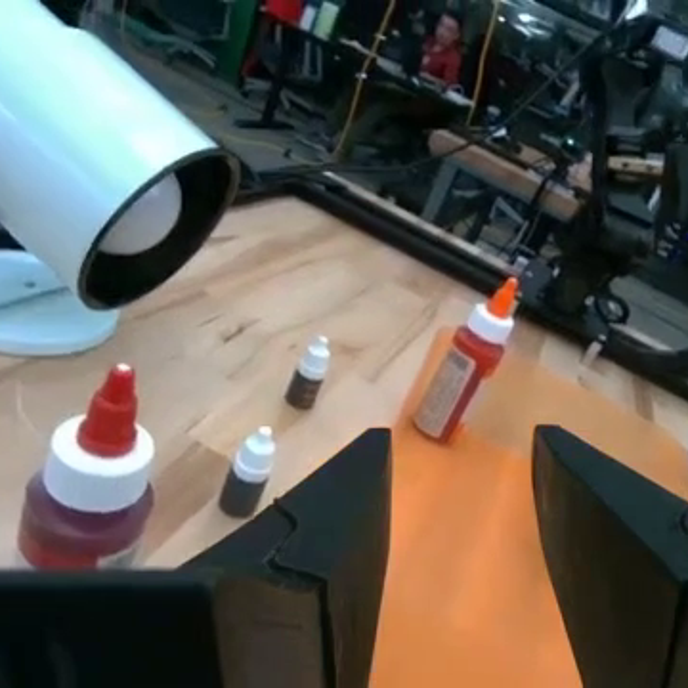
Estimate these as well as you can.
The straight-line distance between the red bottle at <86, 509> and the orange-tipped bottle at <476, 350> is 26 cm.
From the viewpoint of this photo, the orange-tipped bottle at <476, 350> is 40 cm away.
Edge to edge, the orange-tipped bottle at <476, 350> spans 3 cm.
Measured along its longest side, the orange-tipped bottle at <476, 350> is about 12 cm.
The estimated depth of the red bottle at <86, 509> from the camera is 17 cm.
